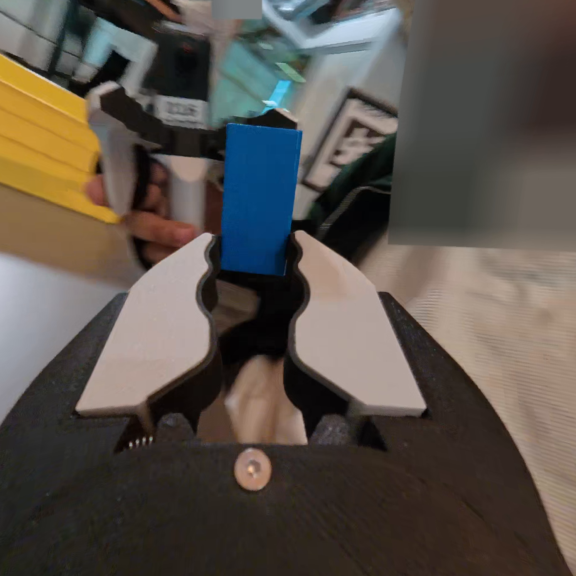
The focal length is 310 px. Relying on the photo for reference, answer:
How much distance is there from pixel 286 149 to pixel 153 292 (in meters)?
0.072

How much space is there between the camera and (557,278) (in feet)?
0.678

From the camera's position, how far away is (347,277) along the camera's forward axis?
101 mm

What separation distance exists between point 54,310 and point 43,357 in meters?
0.045

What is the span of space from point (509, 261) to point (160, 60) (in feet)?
0.949

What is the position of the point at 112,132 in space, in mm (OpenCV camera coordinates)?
(-86, -76, 137)

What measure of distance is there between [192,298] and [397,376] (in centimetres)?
5.6

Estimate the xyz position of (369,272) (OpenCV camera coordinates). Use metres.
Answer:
(0.070, -0.017, 0.285)

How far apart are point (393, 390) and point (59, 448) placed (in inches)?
2.59

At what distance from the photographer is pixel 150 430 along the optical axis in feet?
0.214

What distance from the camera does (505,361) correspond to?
209mm

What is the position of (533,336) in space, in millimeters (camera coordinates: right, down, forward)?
(144, 27, 205)

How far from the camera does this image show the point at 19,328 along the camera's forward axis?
7.05 inches

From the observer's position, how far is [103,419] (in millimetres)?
61

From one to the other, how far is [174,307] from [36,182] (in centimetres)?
34.9

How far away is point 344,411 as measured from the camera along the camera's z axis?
2.69 inches

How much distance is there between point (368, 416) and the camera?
0.219 ft

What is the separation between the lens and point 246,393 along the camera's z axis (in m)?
0.330
